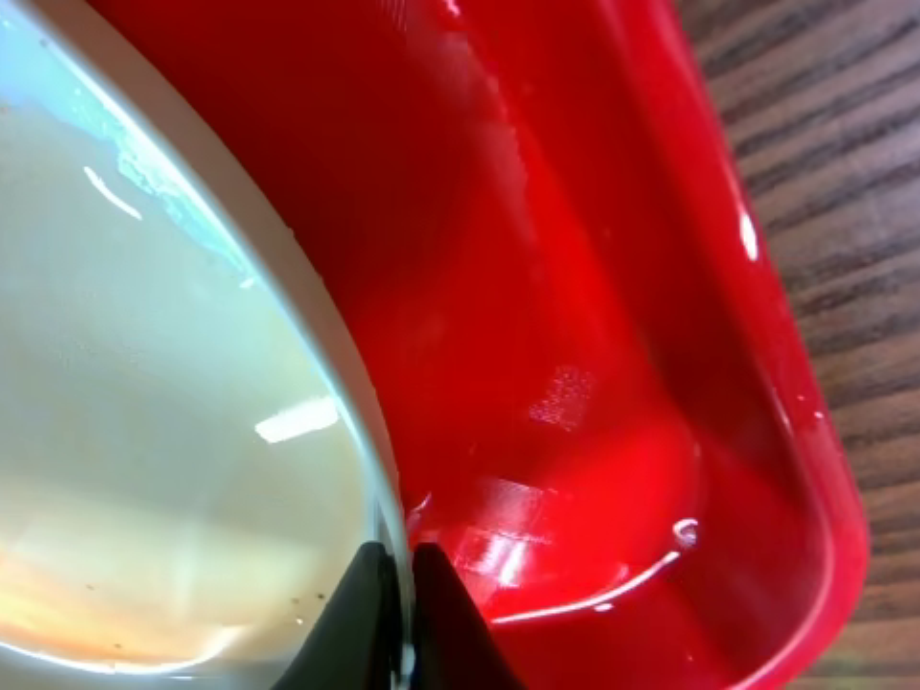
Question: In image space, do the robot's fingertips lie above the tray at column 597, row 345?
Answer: no

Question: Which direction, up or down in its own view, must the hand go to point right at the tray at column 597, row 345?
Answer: up

